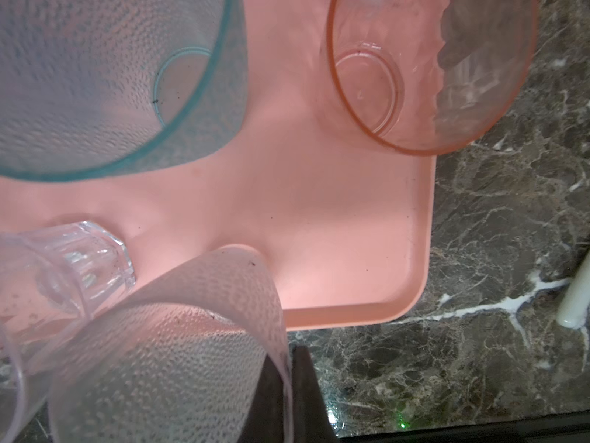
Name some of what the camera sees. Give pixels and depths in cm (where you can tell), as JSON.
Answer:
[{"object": "small pink glass", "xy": [429, 73]}, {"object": "frosted glass", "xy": [180, 345]}, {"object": "teal glass", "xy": [68, 96]}, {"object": "clear faceted glass", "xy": [88, 260]}, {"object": "tray", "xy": [356, 237], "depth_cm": 17.8}]

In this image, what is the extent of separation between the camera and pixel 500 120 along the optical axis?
176mm

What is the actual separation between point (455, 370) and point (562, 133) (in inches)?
7.39

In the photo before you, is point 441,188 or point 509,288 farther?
point 509,288

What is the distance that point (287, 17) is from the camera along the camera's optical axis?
147mm

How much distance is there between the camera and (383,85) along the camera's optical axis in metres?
0.159

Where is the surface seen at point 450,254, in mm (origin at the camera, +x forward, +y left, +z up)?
(192, -118, -23)

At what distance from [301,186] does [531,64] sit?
0.173 meters

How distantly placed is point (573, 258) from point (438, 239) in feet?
0.373

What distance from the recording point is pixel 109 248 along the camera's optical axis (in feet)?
0.529

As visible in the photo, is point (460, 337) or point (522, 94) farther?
point (460, 337)

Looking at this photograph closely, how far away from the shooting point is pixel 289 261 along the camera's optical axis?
0.178 meters

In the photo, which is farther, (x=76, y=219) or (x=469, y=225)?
(x=469, y=225)

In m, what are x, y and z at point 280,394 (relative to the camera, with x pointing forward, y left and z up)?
(0.071, 0.004, -0.046)

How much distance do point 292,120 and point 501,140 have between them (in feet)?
0.486

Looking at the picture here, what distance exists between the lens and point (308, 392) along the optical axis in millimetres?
71

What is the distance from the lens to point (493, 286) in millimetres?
201

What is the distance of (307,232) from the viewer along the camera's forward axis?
0.572ft
